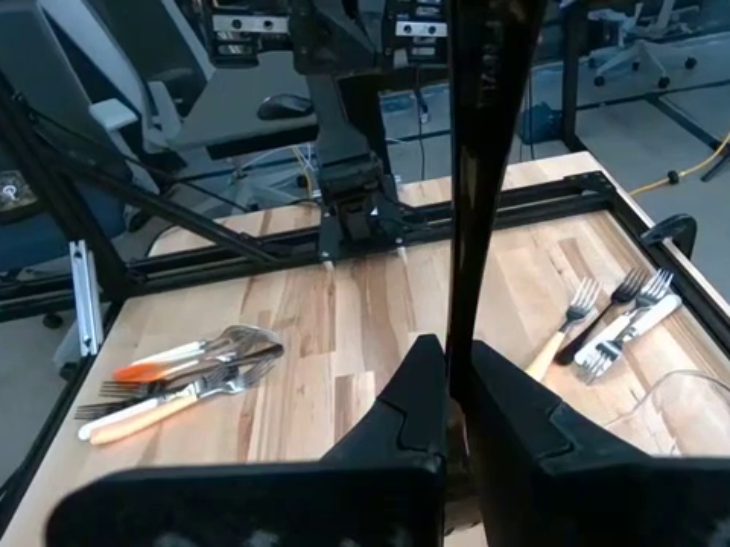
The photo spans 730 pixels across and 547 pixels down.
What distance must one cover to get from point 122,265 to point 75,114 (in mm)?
1264

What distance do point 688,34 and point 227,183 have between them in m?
3.226

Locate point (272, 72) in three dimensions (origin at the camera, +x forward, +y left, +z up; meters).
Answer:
(1.318, 0.237, 0.528)

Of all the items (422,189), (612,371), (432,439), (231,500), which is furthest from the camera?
(422,189)

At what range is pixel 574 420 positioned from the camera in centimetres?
6.6

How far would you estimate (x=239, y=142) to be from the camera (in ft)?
3.448

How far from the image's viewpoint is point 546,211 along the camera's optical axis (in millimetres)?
701

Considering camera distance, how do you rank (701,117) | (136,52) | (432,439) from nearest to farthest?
1. (432,439)
2. (136,52)
3. (701,117)

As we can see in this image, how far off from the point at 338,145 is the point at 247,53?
0.292 meters

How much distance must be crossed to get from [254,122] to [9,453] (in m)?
1.435

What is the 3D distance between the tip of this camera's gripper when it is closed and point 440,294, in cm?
52.6

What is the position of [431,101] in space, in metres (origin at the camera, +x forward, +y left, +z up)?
(3.393, -0.467, 1.201)

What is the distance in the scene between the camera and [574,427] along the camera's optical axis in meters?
0.064

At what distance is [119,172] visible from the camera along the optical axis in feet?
2.158

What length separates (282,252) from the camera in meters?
0.735

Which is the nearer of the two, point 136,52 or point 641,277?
point 641,277

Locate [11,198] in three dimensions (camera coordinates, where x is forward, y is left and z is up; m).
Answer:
(1.739, 1.157, 0.248)

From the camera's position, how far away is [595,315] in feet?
1.780

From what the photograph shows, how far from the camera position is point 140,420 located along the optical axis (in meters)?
0.560

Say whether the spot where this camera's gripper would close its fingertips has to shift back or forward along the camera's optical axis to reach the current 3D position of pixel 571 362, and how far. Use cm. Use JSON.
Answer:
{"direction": "forward", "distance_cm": 39.4}

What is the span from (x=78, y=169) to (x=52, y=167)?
0.028 metres

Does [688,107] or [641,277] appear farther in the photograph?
[688,107]

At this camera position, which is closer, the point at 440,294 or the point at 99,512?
the point at 99,512

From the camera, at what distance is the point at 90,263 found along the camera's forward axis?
0.706 meters

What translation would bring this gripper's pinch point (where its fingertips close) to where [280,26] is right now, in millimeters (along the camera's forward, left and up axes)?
(244, 81, 192)

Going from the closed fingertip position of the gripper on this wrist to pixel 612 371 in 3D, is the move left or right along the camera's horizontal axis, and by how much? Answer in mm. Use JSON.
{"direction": "right", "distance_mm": 232}

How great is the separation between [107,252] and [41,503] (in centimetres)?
32.7
